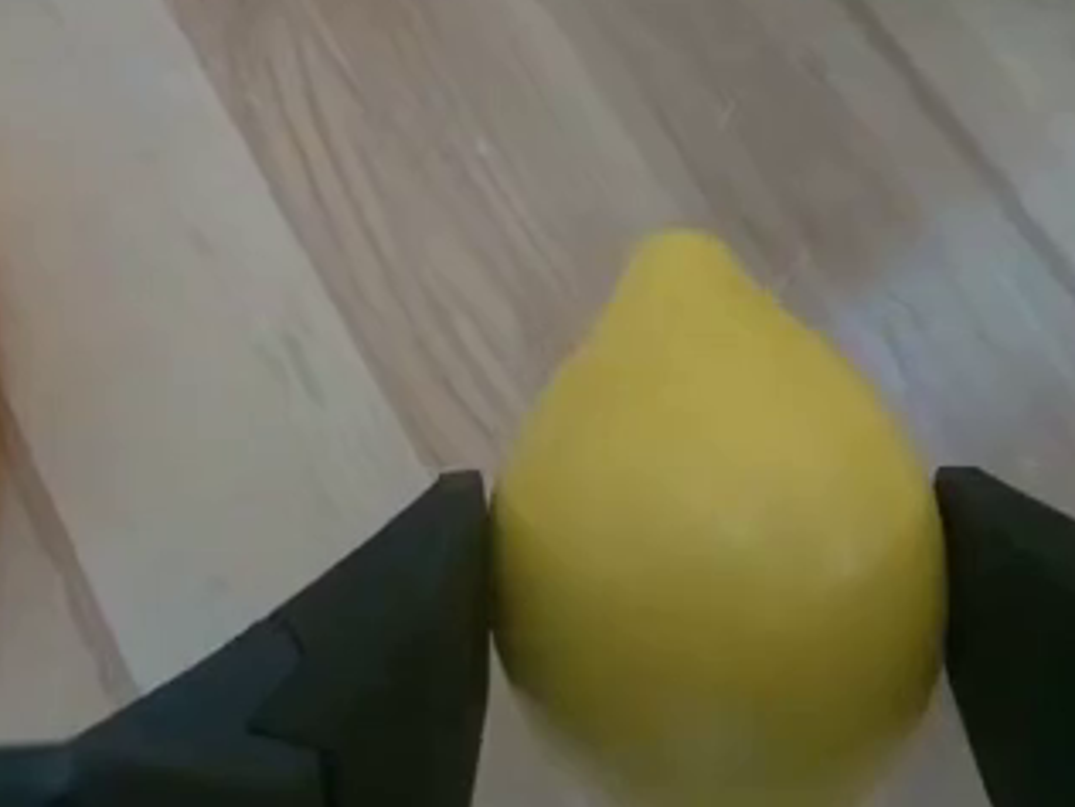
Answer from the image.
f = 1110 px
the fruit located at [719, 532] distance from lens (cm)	9
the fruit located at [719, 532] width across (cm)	4
